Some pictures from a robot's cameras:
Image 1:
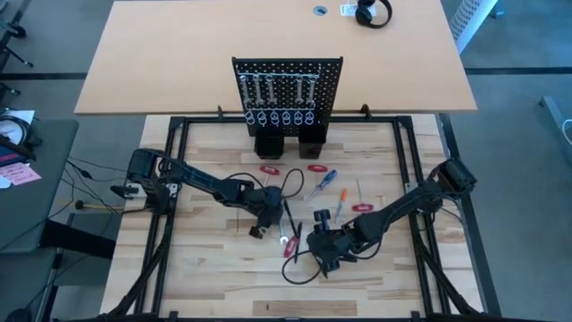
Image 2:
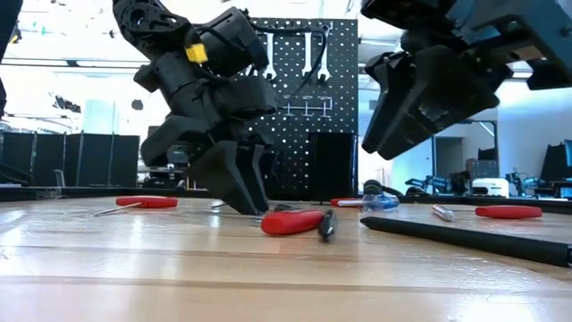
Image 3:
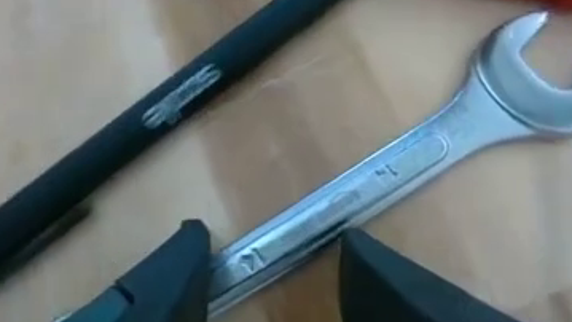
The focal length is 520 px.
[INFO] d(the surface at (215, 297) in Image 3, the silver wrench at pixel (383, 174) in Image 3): 0.042 metres
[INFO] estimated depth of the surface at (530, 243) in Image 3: 0.107 metres
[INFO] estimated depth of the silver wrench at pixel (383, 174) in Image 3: 0.107 metres
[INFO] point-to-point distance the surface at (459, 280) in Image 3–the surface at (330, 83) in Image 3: 0.047 metres
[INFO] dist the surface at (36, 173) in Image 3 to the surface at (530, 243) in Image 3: 0.102 metres
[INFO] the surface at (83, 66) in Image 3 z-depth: 0.110 metres
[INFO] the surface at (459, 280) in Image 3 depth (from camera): 0.105 metres
